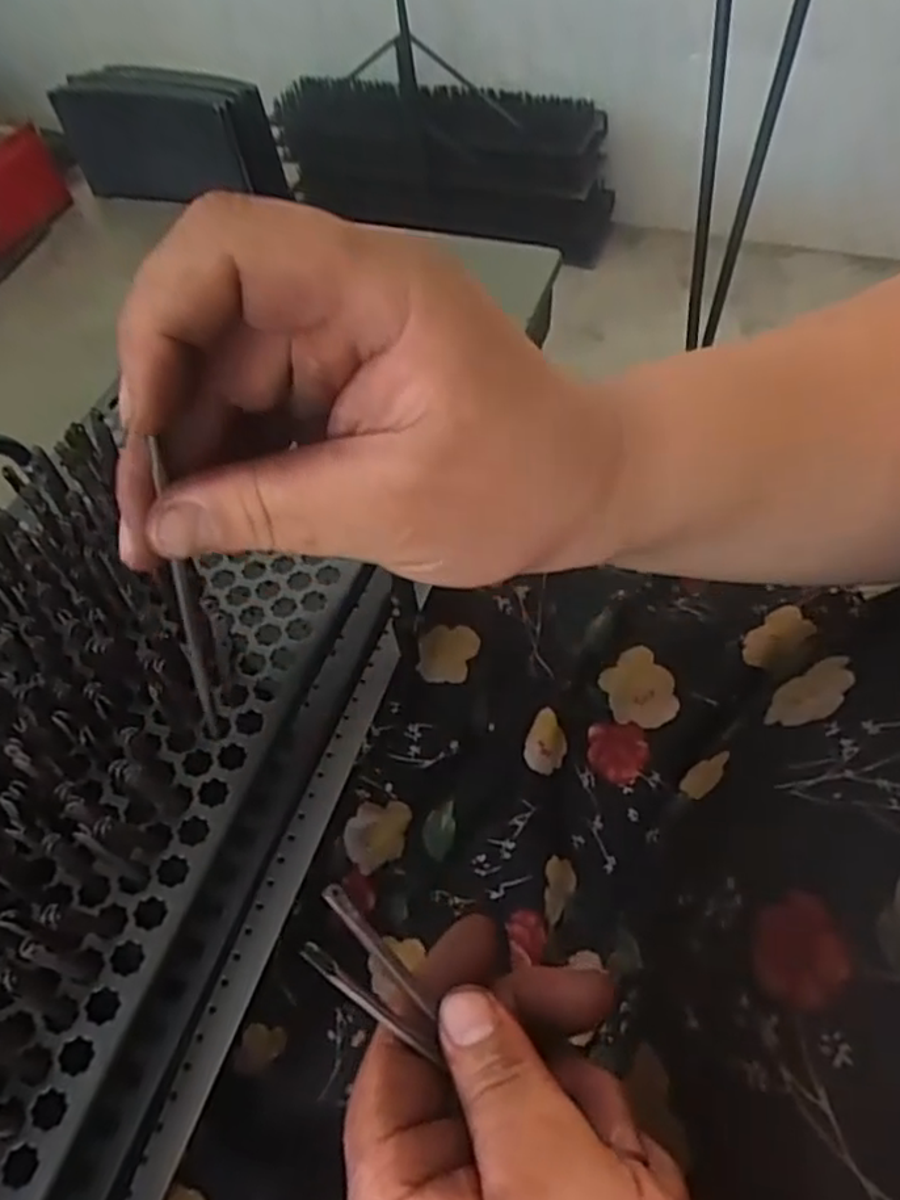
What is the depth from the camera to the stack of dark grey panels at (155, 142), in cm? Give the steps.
Edge pixels: (63, 134), (272, 134)
Physical size across the line of sight ≈ 15.2 cm
Size in pixels = 272 - 63 = 209 px
Focal length ≈ 820 px
Depth = focal length · physical size / size in pixels = 820 · 15.2 / 209 = 59.6 cm
